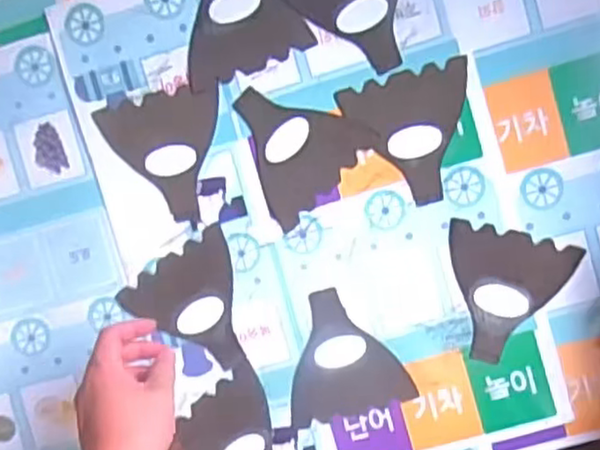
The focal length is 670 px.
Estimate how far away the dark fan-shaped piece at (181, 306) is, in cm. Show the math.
Edges: (160, 258), (233, 368)
Physical size ≈ 12.8 cm
Apparent size = √((233 - 160)² + (368 - 258)²) = 132 px
Distance = focal length × physical size / apparent size = 670 × 12.8 / 132 = 65.0 cm
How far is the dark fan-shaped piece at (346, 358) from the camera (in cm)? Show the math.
Edges: (329, 287), (329, 423)
Physical size ≈ 12.8 cm
Apparent size = 423 - 287 = 136 px
Distance = focal length × physical size / apparent size = 670 × 12.8 / 136 = 63.1 cm
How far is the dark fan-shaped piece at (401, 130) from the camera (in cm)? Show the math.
Edges: (424, 66), (423, 205)
Physical size ≈ 12.8 cm
Apparent size = √((424 - 423)² + (205 - 66)²) = 139 px
Distance = focal length × physical size / apparent size = 670 × 12.8 / 139 = 61.7 cm
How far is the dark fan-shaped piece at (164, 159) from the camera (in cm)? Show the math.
Edges: (190, 85), (191, 226)
Physical size ≈ 13.4 cm
Apparent size = √((191 - 190)² + (226 - 85)²) = 141 px
Distance = focal length × physical size / apparent size = 670 × 13.4 / 141 = 63.7 cm
